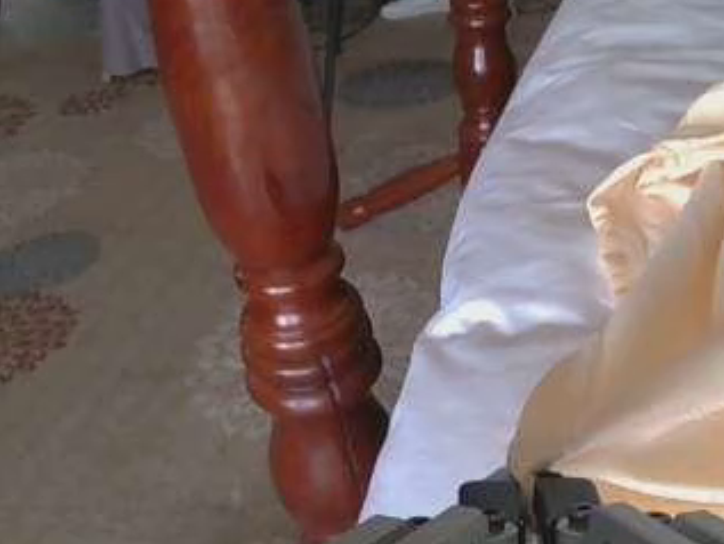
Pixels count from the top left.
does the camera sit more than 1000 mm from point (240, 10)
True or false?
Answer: False.
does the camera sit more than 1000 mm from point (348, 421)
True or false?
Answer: False.
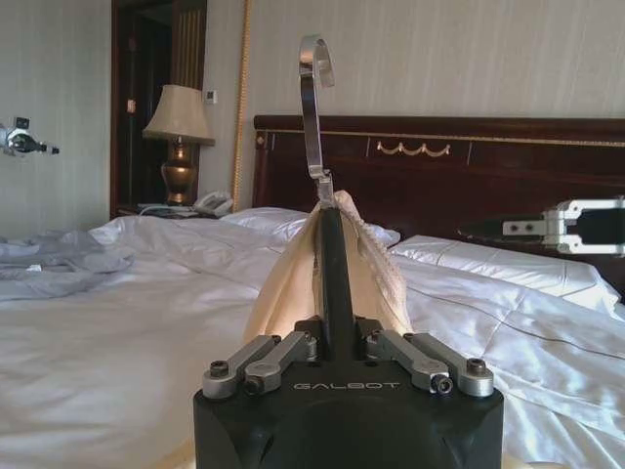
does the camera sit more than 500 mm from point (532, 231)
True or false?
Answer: False.
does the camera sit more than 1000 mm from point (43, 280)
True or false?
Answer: False.
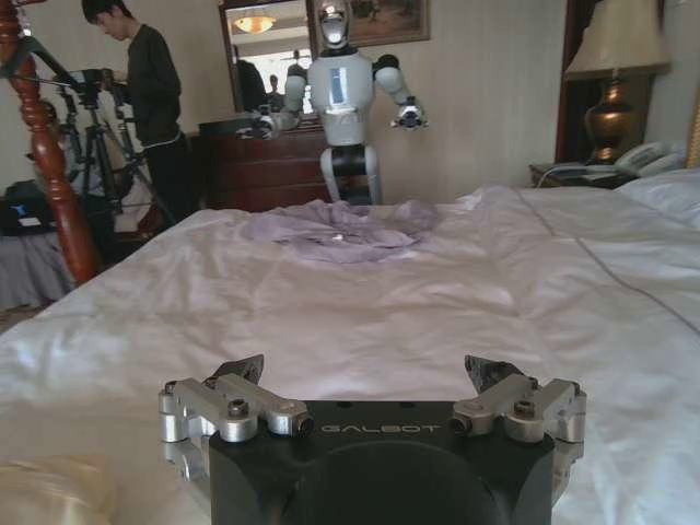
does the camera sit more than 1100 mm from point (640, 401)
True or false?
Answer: False.
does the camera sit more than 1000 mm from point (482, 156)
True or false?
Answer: True.
